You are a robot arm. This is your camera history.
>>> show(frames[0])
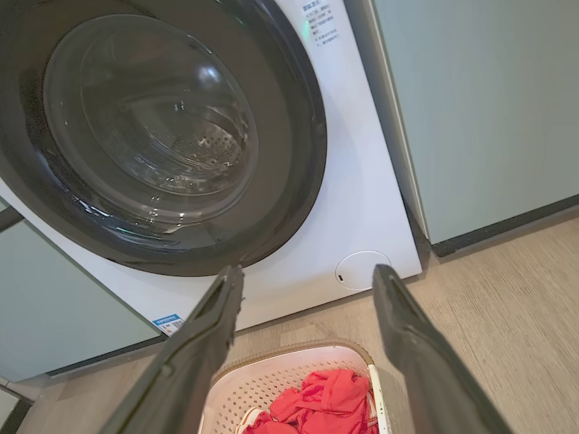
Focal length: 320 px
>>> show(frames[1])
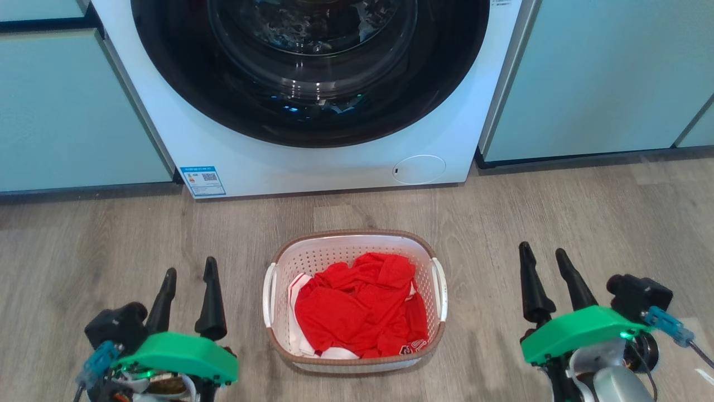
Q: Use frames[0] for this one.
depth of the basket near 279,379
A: 54.2 centimeters, roughly.
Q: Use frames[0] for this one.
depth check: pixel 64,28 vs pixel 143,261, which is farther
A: Looks like pixel 143,261.
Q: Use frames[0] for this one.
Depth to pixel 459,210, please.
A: Roughly 58.2 centimeters from the viewpoint.
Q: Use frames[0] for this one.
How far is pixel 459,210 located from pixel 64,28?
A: roughly 66.4 centimeters
